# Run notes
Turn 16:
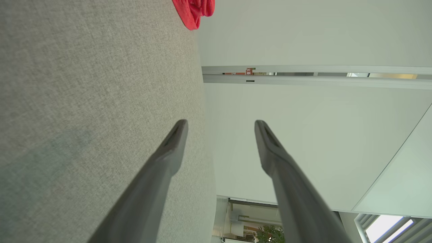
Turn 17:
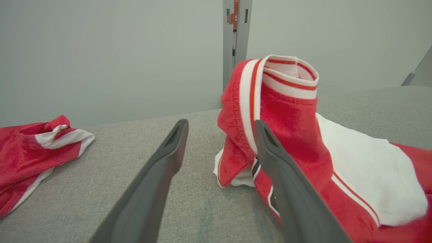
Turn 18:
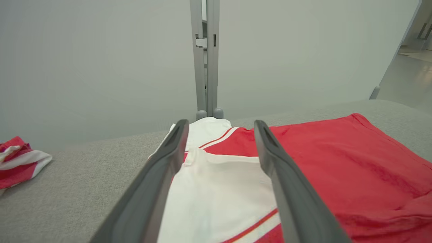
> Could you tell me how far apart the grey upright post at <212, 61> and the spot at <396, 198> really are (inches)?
20.1 in
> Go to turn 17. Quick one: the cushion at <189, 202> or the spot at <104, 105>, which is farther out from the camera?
The spot at <104, 105>
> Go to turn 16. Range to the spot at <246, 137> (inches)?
35.5 in
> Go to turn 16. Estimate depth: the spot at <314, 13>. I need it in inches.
21.0 in
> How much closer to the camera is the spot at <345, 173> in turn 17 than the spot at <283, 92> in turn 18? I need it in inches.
20.6 in
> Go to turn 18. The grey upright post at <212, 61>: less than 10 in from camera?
No
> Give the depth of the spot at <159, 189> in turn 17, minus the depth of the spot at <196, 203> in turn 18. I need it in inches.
-4.7 in
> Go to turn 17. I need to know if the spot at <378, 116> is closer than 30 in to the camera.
Yes
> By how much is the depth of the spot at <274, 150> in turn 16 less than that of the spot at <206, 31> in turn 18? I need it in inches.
16.2 in
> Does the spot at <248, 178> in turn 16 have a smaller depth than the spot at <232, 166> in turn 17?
No
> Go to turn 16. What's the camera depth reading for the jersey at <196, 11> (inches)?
11.0 in
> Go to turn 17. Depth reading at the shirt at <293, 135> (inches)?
5.6 in
